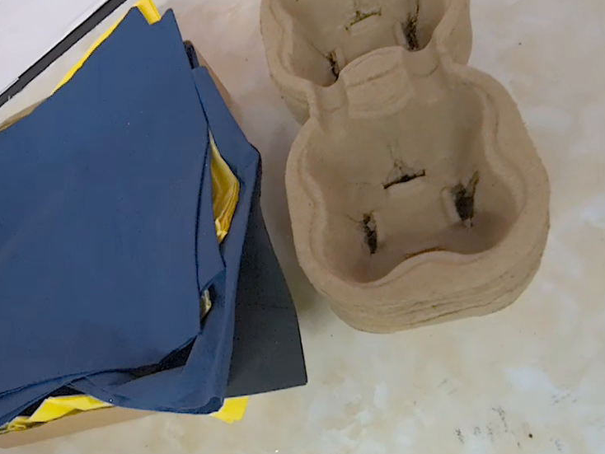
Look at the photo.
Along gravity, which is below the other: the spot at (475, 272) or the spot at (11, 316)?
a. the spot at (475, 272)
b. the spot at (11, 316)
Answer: b
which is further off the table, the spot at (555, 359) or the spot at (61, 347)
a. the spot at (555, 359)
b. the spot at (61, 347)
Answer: b
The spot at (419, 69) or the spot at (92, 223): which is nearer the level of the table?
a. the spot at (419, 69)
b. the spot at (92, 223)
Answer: b
